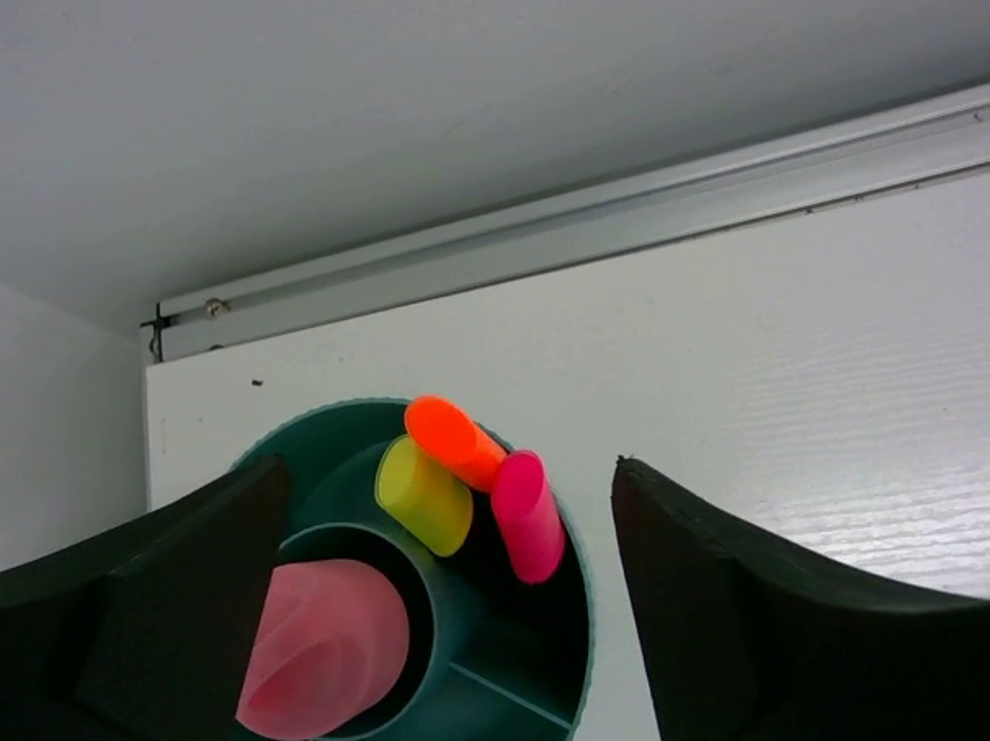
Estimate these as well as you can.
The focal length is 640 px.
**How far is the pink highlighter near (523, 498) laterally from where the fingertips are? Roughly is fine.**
2 centimeters right.

